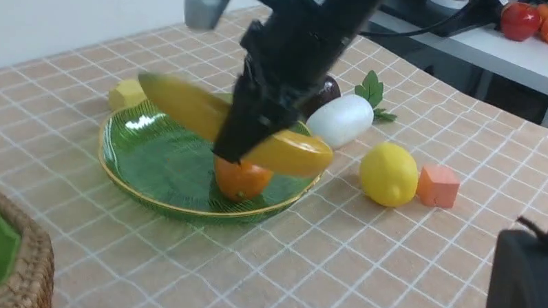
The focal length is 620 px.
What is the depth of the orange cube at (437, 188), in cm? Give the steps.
Actual span ~ 5.0 cm
Opposite edges: (435, 207), (441, 165)
Apparent span = sqrt((441 - 435)**2 + (207 - 165)**2) = 42 px
Depth = focal length * actual span / apparent span = 620 * 5.0 / 42 = 73.8 cm
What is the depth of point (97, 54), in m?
0.921
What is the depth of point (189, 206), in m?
0.631
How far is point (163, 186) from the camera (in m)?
0.654
